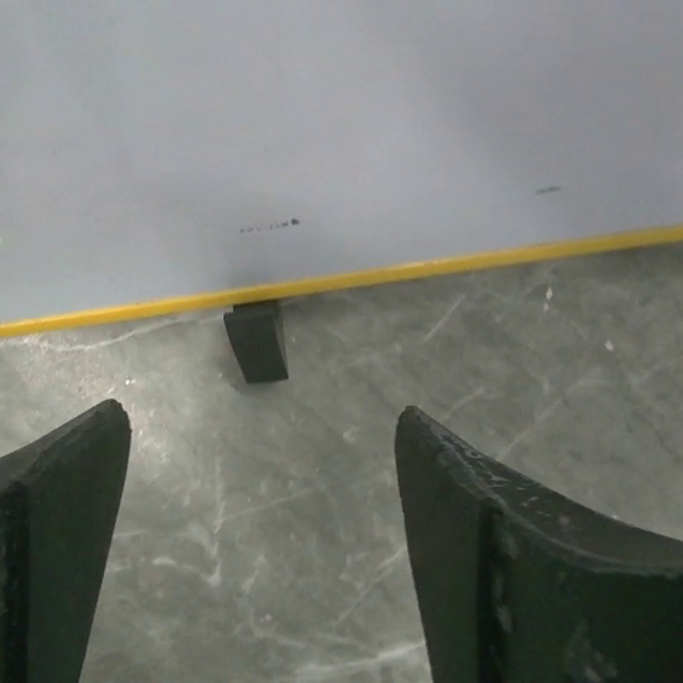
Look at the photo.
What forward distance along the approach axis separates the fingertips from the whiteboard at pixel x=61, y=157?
approx. 2.8 centimeters

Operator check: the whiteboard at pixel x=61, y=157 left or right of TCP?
left

